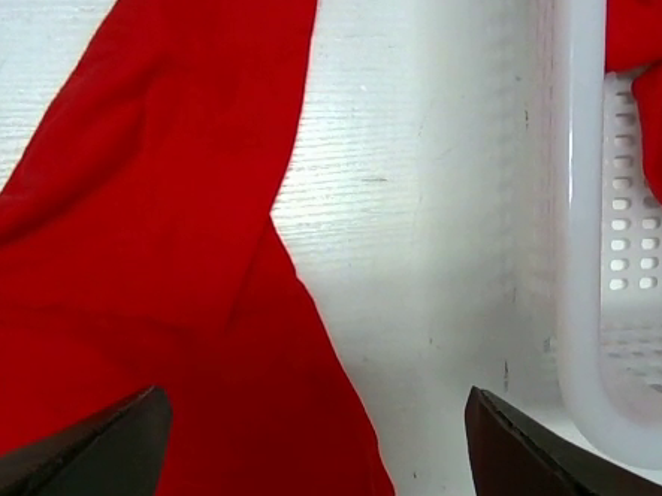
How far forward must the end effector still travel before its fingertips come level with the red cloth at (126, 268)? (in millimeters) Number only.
92
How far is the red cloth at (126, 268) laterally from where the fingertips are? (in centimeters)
8.3 left
